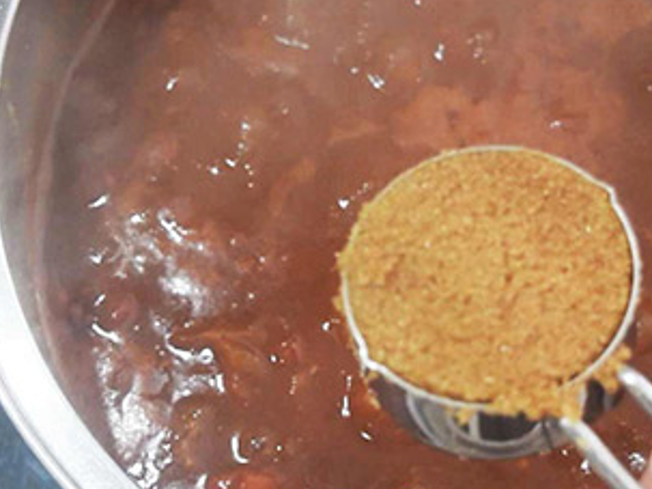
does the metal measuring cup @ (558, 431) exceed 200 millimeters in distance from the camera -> yes
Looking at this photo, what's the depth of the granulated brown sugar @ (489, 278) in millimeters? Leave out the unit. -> 403
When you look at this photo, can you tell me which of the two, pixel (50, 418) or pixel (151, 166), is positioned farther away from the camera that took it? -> pixel (151, 166)
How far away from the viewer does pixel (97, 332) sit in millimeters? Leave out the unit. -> 494
